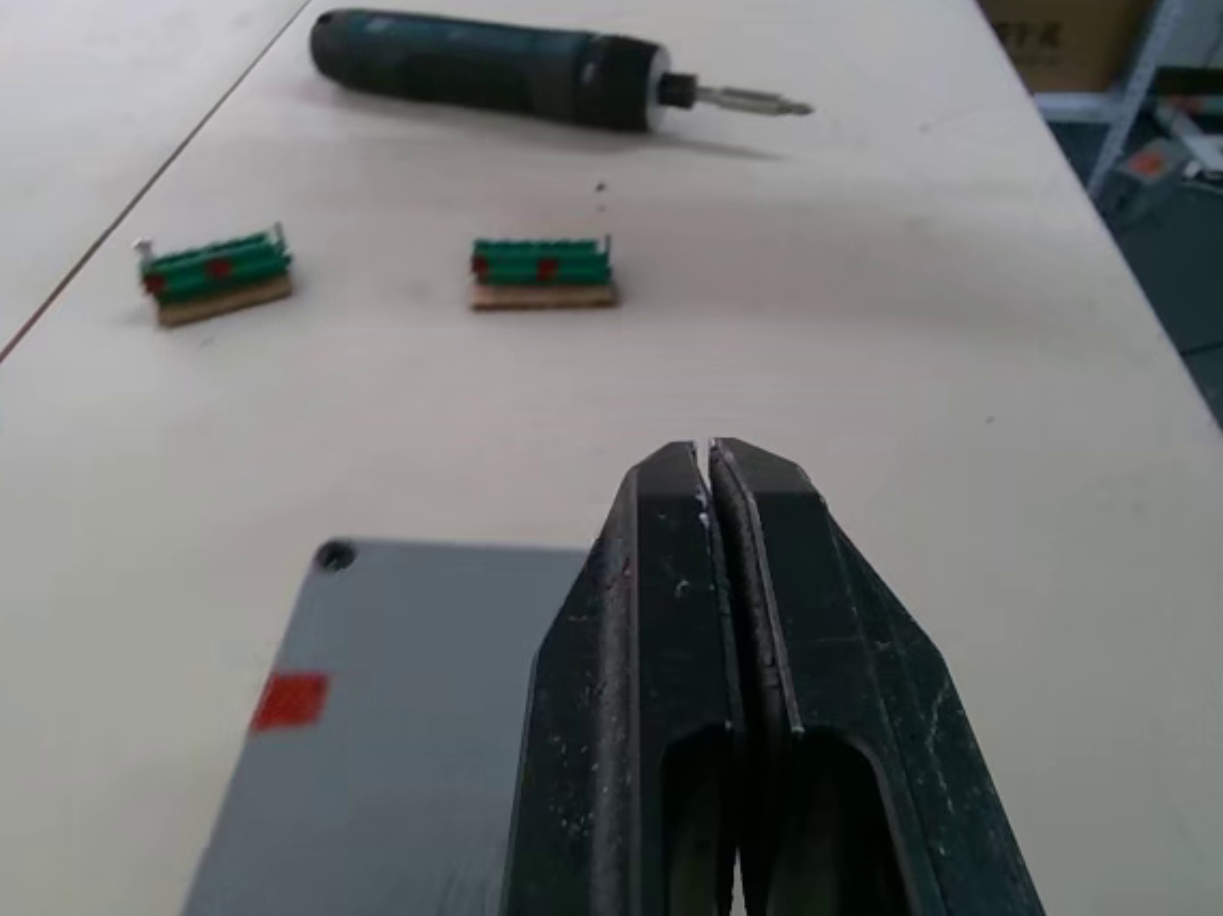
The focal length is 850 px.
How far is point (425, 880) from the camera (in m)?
0.116
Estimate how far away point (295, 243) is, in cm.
31.8
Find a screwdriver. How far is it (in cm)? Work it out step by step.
Pixel: (606, 80)
Opposite edges: (554, 119), (567, 31)
Size in the image = sqrt((567 - 554)^2 + (119 - 31)^2) = 89 px
Physical size: about 3.7 cm
Distance = focal length * physical size / size in the image = 850 * 3.7 / 89 = 35.3 cm
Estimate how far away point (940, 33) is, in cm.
47.1
